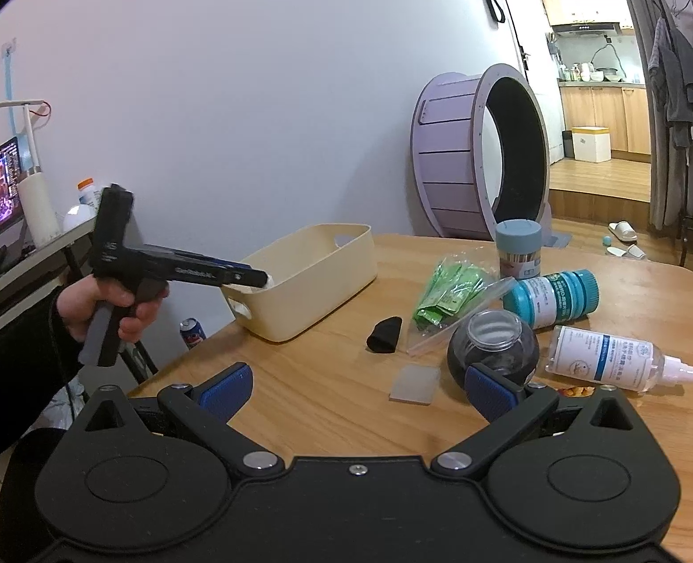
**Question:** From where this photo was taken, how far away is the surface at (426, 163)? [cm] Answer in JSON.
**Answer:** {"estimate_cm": 113.7}

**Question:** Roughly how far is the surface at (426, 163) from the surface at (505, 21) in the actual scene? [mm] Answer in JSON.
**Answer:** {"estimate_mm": 1735}

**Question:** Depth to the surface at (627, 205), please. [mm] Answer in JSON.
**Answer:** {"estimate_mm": 1355}

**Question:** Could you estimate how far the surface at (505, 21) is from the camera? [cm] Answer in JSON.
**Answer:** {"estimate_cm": 162.2}

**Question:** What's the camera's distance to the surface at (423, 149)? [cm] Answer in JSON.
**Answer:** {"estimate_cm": 112.8}

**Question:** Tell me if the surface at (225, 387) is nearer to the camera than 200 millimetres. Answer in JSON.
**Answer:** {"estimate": true}

